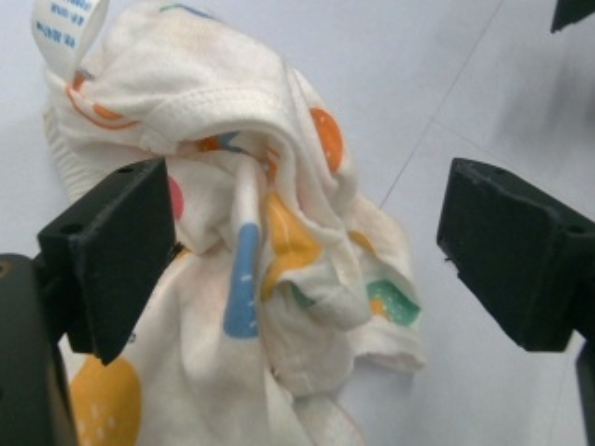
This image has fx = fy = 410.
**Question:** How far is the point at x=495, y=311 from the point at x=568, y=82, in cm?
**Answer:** 22.4 cm

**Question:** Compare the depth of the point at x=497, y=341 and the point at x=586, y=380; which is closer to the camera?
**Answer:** The point at x=586, y=380

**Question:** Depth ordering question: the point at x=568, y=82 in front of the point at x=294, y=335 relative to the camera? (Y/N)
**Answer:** N

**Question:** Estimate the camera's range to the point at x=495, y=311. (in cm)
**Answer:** 9.3 cm

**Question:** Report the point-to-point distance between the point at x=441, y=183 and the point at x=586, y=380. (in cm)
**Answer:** 13.0 cm

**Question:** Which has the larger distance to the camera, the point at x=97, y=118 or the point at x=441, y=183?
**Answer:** The point at x=441, y=183

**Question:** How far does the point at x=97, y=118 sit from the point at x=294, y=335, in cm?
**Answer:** 8.2 cm

